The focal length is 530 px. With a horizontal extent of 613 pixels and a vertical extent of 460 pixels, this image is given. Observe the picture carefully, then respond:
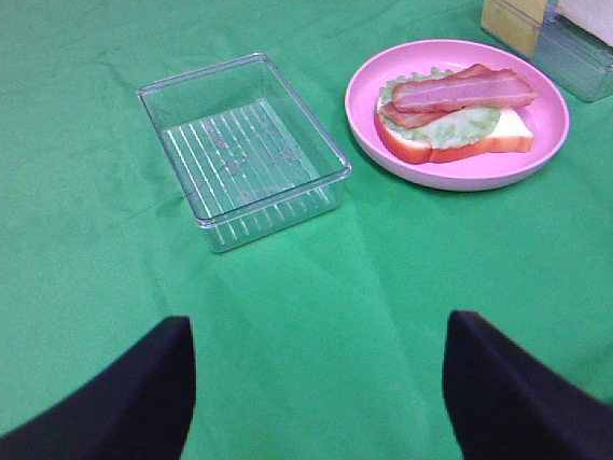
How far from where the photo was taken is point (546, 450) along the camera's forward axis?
2.95 inches

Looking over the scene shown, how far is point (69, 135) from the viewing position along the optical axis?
1.768 feet

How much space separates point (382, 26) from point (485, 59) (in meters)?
0.149

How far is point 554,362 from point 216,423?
236 millimetres

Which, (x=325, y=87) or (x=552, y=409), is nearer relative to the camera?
(x=552, y=409)

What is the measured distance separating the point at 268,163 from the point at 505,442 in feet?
1.418

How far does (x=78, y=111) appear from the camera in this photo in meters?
0.562

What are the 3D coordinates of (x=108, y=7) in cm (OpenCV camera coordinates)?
(-25.9, -29.2, 69.7)

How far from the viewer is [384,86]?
0.557 m

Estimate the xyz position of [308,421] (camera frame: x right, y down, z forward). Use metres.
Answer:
(0.002, 0.126, 0.355)

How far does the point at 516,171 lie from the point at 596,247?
0.088m

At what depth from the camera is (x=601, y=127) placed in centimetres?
52.6

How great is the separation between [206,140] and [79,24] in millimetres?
290

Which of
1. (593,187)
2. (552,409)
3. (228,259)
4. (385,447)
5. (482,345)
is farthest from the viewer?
(593,187)

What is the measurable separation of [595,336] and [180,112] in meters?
0.417

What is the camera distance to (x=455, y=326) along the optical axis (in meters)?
0.112

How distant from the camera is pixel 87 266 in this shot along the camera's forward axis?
1.437 ft

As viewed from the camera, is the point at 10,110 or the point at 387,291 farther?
the point at 10,110

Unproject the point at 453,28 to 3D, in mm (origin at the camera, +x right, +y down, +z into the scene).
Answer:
(180, -248, 645)

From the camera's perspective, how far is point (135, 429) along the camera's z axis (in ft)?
0.284

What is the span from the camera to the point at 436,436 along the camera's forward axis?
34.7 centimetres

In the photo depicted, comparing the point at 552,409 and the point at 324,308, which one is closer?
the point at 552,409

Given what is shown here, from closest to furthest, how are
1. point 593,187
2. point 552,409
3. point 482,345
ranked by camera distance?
point 552,409 → point 482,345 → point 593,187
